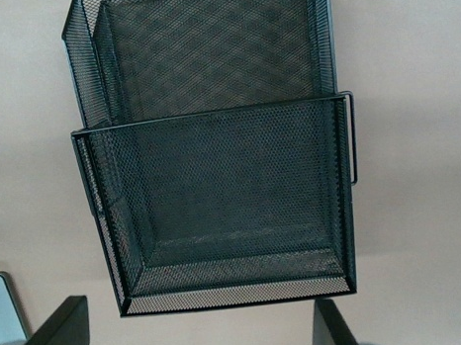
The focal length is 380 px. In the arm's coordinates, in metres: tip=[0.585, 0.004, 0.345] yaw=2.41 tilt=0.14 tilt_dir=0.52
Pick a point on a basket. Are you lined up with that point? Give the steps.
Basket: at (215, 162)
Spot straight below the gripper: (230, 148)
Offset right in the image: about -0.020 m
Offset up in the image: about -0.018 m
Image right, in the arm's axes = (cos(yaw), sin(yaw)) = (cos(2.41), sin(2.41)) = (-0.744, 0.668)
Image up, in the arm's axes = (-sin(yaw), cos(yaw)) = (-0.668, -0.744)
Move = offset right * image right + offset up * image up = -0.020 * (-0.744, 0.668) + (-0.018) * (-0.668, -0.744) = (0.027, 0.000) m
Goal = tip + move = (0.585, 0.004) + (0.027, 0.000) = (0.612, 0.004) m
Distance to move = sqrt(0.027^2 + 0.000^2) = 0.027 m
Lined up (within 0.02 m)? 0.027 >= 0.02, so no
